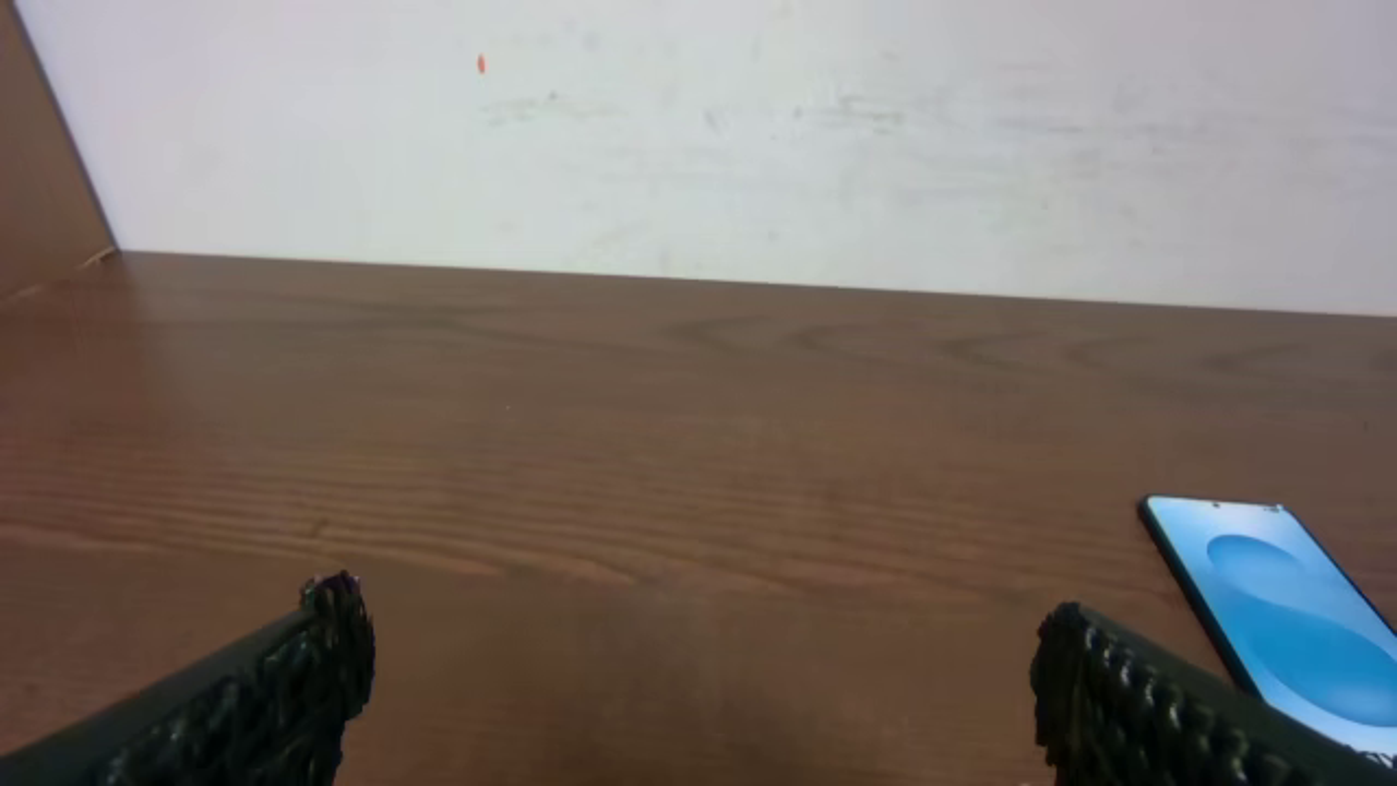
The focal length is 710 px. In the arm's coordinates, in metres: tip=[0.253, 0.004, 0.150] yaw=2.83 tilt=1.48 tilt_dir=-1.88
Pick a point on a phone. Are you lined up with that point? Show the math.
Phone: at (1302, 636)
Spot straight below the gripper: below the image
Offset right in the image ≈ 0.256 m
Offset up in the image ≈ 0.134 m
Image right, in the arm's axes = (cos(yaw), sin(yaw)) = (cos(2.83), sin(2.83)) = (-0.952, 0.307)
Image up, in the arm's axes = (-sin(yaw), cos(yaw)) = (-0.307, -0.952)
Move = offset right × image right + offset up × image up = 0.256 × (-0.952, 0.307) + 0.134 × (-0.307, -0.952) = (-0.285, -0.049) m
Target = tip + move = (0.253, 0.004) + (-0.285, -0.049) = (-0.032, -0.045) m
Length of the move = √((-0.285)² + (-0.049)²) = 0.289 m
Lined up (within 0.02 m)? 0.289 ≥ 0.02, so no
